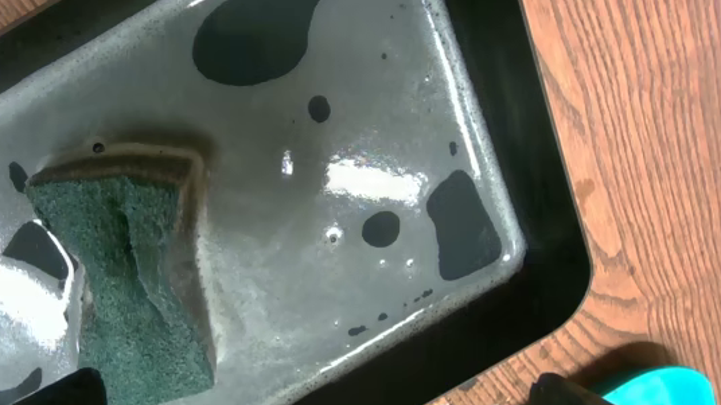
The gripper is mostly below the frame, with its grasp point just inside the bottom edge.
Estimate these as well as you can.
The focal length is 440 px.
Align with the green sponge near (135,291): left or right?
Left.
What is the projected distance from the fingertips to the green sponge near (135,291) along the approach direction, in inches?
2.0 inches.
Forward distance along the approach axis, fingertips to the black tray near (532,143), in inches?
3.6 inches.
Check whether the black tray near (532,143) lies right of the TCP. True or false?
True.
